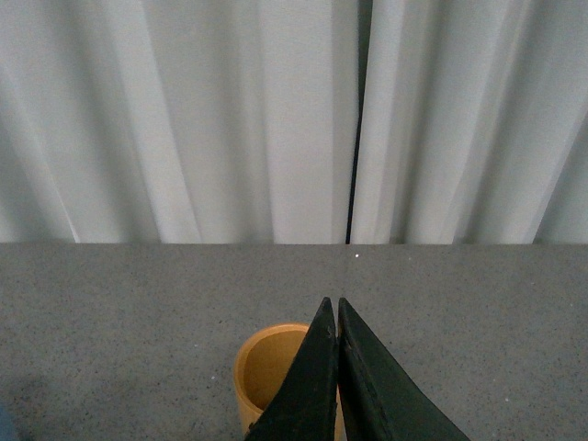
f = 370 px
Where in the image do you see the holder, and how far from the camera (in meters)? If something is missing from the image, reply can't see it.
[262, 372], 0.29 m
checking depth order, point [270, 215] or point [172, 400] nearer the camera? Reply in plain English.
Closer: point [172, 400]
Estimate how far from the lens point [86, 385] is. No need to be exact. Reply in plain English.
I'd say 0.39 m.
